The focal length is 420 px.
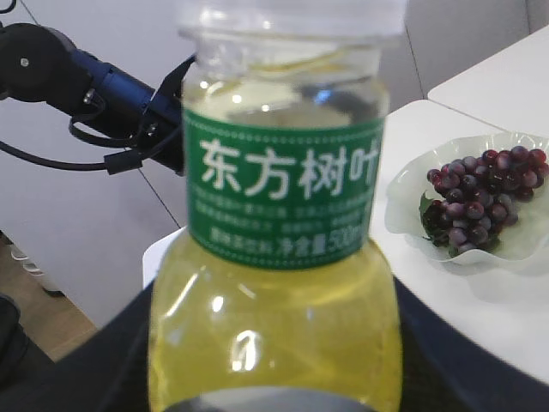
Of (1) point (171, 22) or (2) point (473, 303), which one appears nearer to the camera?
(2) point (473, 303)

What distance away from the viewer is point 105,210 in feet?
3.980

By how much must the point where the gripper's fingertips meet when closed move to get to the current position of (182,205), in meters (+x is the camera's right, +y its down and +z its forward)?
(-0.285, 0.023, 1.161)

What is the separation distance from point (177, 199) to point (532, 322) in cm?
102.9

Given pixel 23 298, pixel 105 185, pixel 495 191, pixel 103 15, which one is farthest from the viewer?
pixel 23 298

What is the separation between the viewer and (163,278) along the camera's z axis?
9.0 centimetres

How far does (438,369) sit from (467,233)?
441mm

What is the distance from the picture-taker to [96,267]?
126.8 centimetres

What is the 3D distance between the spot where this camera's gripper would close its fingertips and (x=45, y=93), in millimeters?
367

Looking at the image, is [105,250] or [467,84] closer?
[467,84]

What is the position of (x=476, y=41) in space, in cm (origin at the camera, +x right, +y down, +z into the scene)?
(62.6, -46.2, 132.5)

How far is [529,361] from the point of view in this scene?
37.1cm

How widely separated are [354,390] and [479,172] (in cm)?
48.8

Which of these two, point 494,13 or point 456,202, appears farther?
point 494,13

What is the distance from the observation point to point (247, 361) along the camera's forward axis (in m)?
0.072

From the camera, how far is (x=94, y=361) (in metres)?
0.074

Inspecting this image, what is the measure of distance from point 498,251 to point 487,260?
0.179 ft

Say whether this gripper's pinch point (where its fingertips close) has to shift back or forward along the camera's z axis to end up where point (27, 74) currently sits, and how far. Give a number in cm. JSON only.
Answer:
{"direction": "forward", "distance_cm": 26.4}

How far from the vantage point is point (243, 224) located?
0.074m

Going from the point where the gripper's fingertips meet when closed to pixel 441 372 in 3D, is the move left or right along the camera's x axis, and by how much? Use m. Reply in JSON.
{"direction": "right", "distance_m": 0.028}

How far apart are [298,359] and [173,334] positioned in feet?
0.077

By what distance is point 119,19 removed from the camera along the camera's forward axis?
1.007 metres

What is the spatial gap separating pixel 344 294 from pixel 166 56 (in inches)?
42.69

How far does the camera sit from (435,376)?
2.72 inches

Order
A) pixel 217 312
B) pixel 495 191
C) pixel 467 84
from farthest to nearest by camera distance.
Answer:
pixel 467 84 > pixel 495 191 > pixel 217 312

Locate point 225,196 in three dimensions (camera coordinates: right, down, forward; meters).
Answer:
(-0.009, 0.001, 0.074)

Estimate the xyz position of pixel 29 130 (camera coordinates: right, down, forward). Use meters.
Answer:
(-0.629, -0.152, 1.083)
